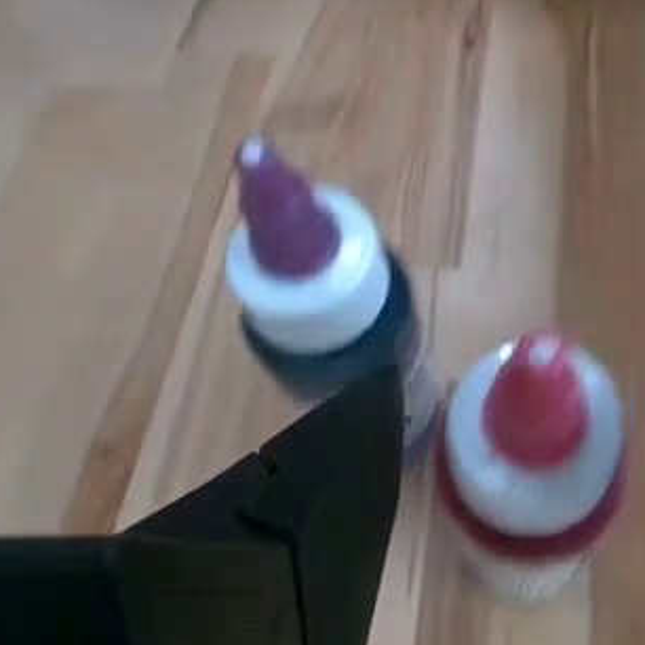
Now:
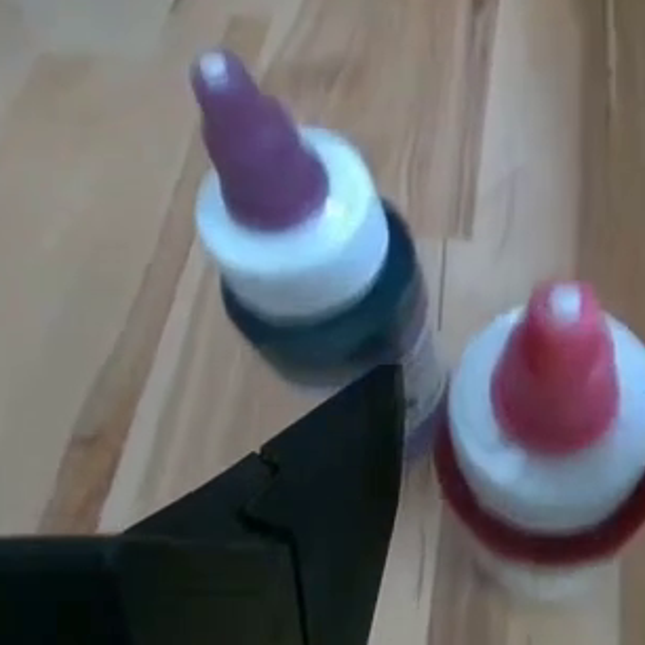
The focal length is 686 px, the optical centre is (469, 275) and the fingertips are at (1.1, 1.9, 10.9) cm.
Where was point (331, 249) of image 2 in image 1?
[341, 294]
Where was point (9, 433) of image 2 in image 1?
[30, 440]
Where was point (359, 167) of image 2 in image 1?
[366, 222]
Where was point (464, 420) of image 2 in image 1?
[458, 441]
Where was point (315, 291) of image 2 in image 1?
[326, 328]
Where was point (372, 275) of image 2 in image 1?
[375, 312]
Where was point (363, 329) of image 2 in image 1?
[368, 359]
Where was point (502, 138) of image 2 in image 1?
[489, 174]
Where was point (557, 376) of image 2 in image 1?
[537, 406]
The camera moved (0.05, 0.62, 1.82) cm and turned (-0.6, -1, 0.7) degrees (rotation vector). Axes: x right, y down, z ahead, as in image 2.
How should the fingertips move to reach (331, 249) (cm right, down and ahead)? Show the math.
Same point in image 1: (341, 294)
Lens distortion: small
Without the rotation = (341, 294) rotated by (0.6, 1, -0.7) degrees = (354, 288)
Parallax in y = 288 - 249 = 39 px
Pixels from centre = 288 - 275 = 13 px
Depth = (focal length · move down - pixels from centre · move ahead) / parallax = (686 · 0.62 - 13 · 1.82) / 39 = (425.32 - 23.66) / 39 = 401.66 / 39 = 10.3 cm
Right of the camera = (x - centre x) · depth / focal length = (331 - 469) · 10.3 / 686 = -2.1 cm
Down from the camera = (y - centre y) · depth / focal length = (249 - 275) · 10.3 / 686 = -0.4 cm
From the fingertips = (right, down, depth) - fingertips = (-2.1, -0.4, 10.3) - (1.1, 1.9, 10.9) = (-3.2, -2.3, -0.6) cm
Would the fingertips close on that exact spot? no
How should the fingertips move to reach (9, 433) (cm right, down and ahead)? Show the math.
Same point in image 1: (30, 440)
Lens distortion: small
Without the rotation = (30, 440) rotated by (0.6, 1, -0.7) degrees = (50, 436)
Parallax in x = 50 - 9 = 41 px
Pixels from centre = 50 - 469 = -419 px
Depth = (focal length · move right - pixels from centre · move ahead) / parallax = (686 · 0.05 - (-419) · 1.82) / 41 = (34.3 - (-762.58)) / 41 = 796.88 / 41 = 19.4 cm
Right of the camera ≈ -13.2 cm
Down from the camera ≈ 4.5 cm
From the fingertips = (right, down, depth) - fingertips = (-13.2, 4.5, 19.4) - (1.1, 1.9, 10.9) = (-14.3, 2.6, 8.5) cm
Would the fingertips close on that exact spot? no
